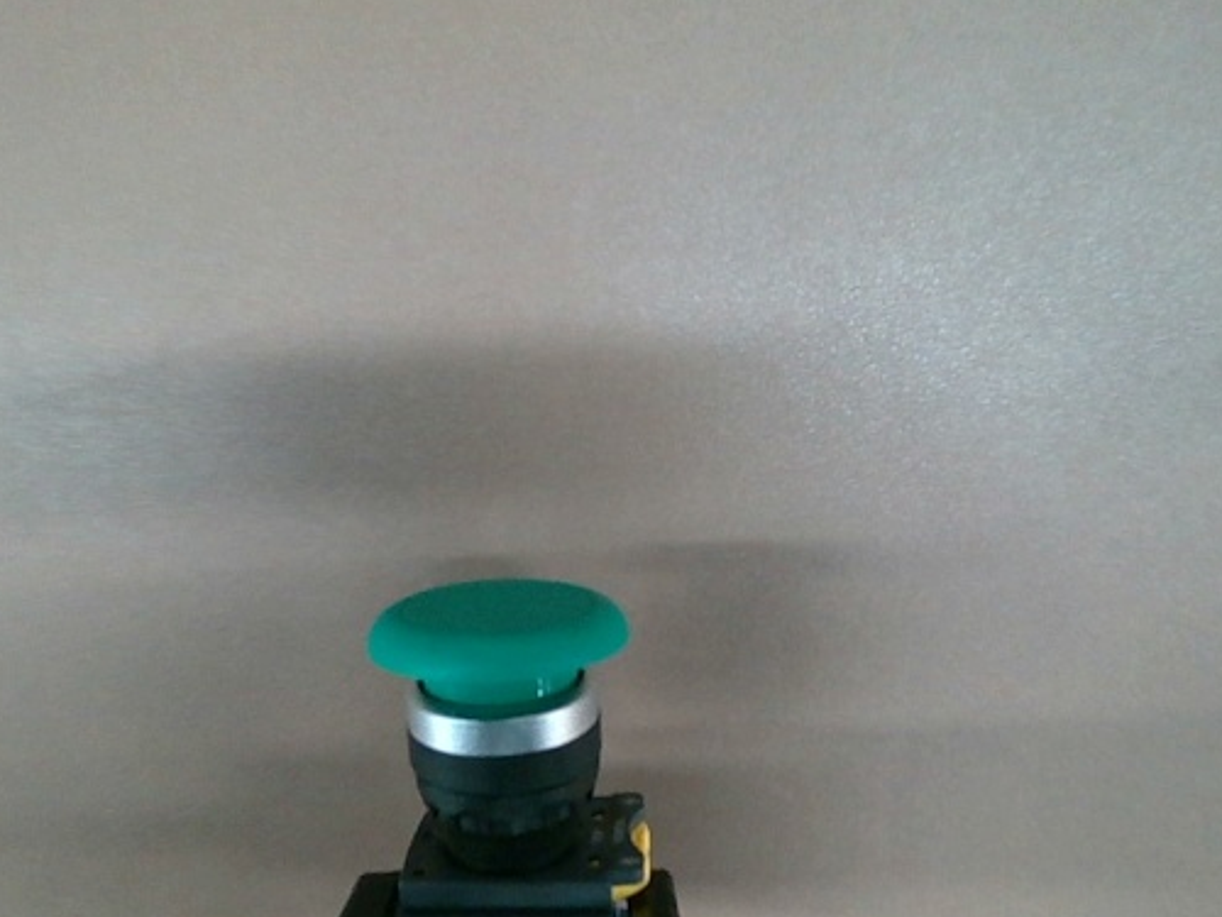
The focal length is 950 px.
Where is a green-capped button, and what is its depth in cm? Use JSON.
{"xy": [502, 646], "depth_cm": 14.0}
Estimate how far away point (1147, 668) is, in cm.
18.0
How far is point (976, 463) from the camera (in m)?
0.17
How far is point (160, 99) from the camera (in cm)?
18.0
